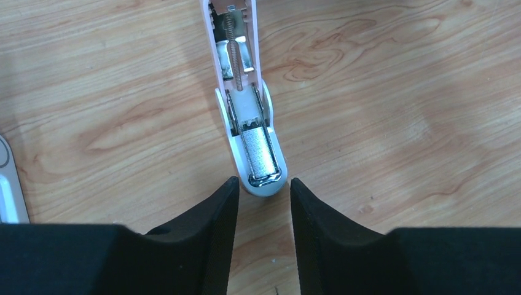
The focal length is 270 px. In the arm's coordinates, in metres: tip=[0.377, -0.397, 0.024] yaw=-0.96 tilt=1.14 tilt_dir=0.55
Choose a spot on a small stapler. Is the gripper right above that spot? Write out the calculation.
Small stapler: pixel (244, 104)
Spot straight below the gripper: (264, 183)
Gap right in the picture ≈ -0.012 m
Gap up in the picture ≈ 0.040 m
Picture right, in the arm's axes = (cos(yaw), sin(yaw)) = (cos(-0.96), sin(-0.96)) = (0.574, -0.819)
Picture up, in the arm's axes = (-sin(yaw), cos(yaw)) = (0.819, 0.574)
Move = gap right * picture right + gap up * picture up = -0.012 * (0.574, -0.819) + 0.040 * (0.819, 0.574) = (0.026, 0.033) m
Target = tip + move = (0.377, -0.397) + (0.026, 0.033) = (0.403, -0.364) m
Length of the move = sqrt(0.026^2 + 0.033^2) = 0.042 m
Lined up (within 0.02 m)? 0.042 >= 0.02, so no
